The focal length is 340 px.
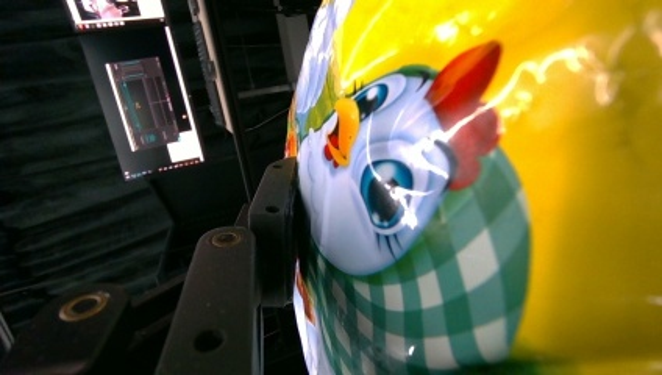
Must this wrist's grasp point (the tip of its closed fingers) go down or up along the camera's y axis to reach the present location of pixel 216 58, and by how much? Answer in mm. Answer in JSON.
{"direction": "up", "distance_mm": 419}

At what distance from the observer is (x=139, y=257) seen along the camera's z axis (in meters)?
1.944

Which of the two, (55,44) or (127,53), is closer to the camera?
(127,53)

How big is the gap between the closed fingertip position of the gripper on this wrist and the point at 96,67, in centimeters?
174.2

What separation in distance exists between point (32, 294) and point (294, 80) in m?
1.803

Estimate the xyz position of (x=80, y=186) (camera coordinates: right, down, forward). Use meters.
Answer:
(-1.344, -0.005, 1.805)

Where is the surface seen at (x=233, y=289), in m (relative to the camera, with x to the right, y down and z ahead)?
(-0.018, 0.019, 0.063)

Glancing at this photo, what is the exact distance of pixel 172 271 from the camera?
5.169 ft

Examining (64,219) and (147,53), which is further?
(64,219)

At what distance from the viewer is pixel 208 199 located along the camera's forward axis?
5.685 ft

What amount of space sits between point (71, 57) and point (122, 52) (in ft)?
1.604

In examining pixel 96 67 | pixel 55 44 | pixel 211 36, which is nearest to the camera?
pixel 211 36

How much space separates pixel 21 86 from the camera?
5.449ft

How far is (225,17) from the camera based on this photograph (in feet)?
5.805

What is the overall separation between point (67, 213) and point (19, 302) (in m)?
0.530

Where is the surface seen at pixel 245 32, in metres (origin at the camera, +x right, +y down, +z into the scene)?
(-0.455, -0.834, 1.809)

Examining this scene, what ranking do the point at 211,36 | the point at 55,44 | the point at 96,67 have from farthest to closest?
the point at 55,44 → the point at 96,67 → the point at 211,36

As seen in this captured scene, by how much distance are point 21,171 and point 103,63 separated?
807 mm

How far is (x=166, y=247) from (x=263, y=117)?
0.823m

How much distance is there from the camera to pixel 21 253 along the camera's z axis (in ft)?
5.800

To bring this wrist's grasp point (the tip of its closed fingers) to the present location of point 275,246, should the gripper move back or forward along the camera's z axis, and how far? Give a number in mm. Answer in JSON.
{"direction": "back", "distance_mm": 27}

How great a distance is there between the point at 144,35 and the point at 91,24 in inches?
7.81

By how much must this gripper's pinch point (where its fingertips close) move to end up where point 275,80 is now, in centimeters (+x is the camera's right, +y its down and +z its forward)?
(-27.6, -51.9, 152.2)

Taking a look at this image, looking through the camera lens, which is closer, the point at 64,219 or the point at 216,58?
the point at 216,58

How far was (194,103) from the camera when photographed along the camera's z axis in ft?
5.321

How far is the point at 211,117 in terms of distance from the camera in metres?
1.647

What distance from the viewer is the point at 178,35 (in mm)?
1765
